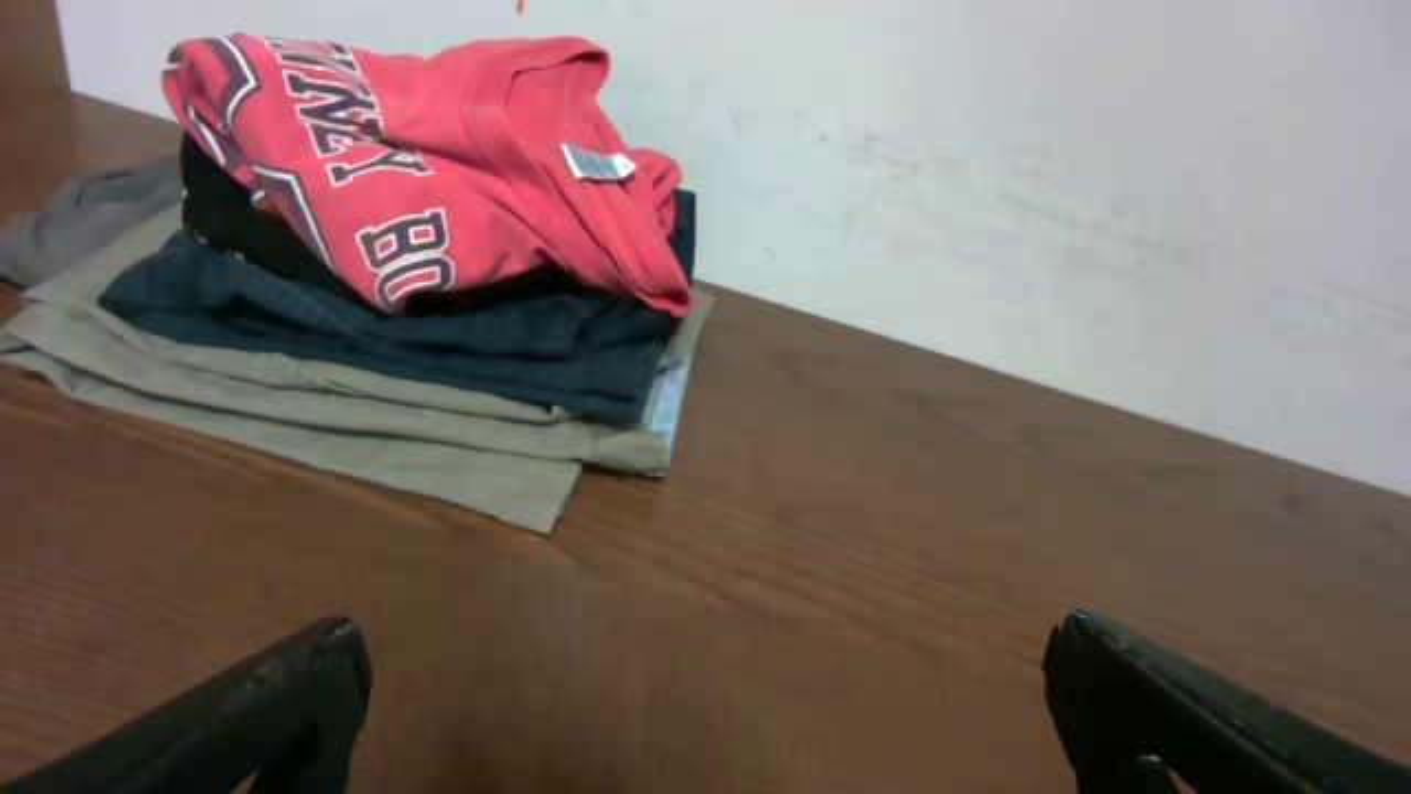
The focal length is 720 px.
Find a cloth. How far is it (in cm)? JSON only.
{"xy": [400, 151], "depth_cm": 34.7}
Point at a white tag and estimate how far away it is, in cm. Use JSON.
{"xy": [596, 166], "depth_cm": 38.0}
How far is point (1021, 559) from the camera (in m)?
0.416
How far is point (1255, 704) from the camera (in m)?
0.068
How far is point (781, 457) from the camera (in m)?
0.432
